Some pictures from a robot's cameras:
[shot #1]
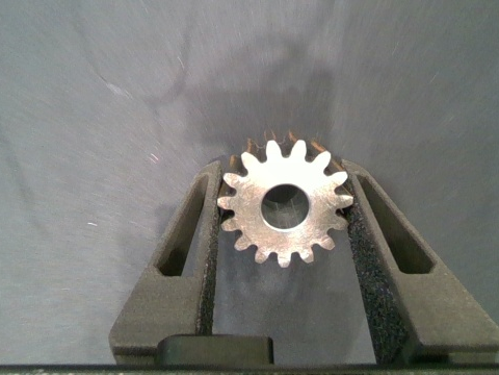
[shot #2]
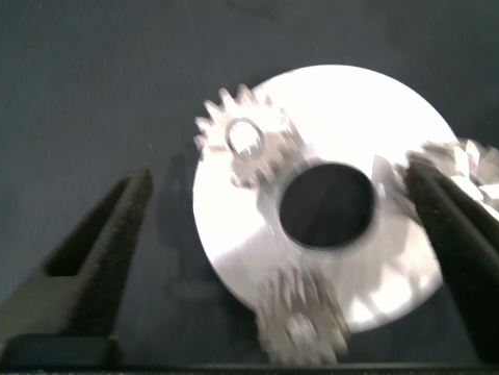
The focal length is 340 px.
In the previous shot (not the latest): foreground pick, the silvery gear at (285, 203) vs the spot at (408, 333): the spot at (408, 333)
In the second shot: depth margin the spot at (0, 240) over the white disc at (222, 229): 0.03 metres
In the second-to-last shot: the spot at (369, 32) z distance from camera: 0.12 metres
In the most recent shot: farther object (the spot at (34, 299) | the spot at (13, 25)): the spot at (13, 25)
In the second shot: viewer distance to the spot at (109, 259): 0.09 metres
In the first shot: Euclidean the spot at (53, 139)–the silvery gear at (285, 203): 0.10 metres
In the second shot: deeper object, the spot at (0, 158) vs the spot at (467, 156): the spot at (0, 158)
